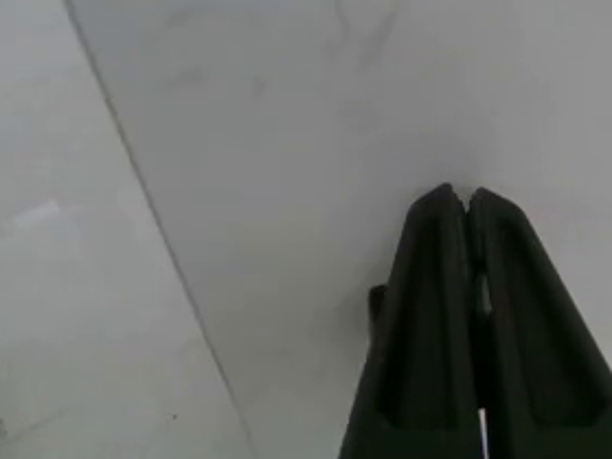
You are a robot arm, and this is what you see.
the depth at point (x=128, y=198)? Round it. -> That's 107 cm.
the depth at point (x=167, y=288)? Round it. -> That's 98 cm.
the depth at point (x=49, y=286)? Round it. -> That's 99 cm.
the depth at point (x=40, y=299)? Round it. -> That's 98 cm.
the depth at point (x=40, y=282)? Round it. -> That's 100 cm.
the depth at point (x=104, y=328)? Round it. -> That's 95 cm.
